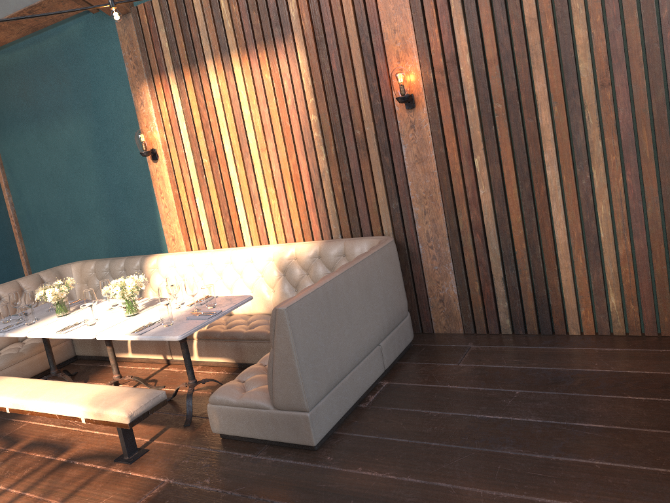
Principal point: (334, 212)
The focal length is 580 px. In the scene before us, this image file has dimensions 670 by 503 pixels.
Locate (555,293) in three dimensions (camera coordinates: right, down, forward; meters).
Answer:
(1.57, 0.57, 4.12)

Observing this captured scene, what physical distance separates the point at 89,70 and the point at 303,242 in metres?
3.04

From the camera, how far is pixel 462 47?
13.4 ft

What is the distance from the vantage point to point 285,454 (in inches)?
129

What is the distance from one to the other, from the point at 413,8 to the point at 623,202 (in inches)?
77.6

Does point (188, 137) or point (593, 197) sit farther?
point (188, 137)

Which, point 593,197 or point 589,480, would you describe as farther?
point 593,197

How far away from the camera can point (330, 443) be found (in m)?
3.31

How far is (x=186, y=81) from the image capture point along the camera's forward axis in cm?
535

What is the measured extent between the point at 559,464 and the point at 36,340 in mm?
4860

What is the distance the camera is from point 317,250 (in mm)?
4815

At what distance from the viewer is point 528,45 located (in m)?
3.87

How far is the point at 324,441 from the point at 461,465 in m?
0.83

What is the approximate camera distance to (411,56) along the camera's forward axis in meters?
4.28

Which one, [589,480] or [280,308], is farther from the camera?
[280,308]

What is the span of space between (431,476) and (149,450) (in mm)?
1833

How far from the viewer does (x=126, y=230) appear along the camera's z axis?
626cm

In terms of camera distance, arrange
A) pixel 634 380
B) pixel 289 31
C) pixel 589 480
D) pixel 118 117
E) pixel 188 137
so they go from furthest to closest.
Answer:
pixel 118 117, pixel 188 137, pixel 289 31, pixel 634 380, pixel 589 480

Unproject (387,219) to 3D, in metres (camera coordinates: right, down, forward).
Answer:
(0.42, 0.06, 4.64)

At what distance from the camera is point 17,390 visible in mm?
4005

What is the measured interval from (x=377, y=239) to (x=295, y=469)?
191 centimetres

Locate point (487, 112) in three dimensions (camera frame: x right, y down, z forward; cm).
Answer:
(108, -70, 409)

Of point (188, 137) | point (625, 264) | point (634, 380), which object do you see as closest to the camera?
point (634, 380)
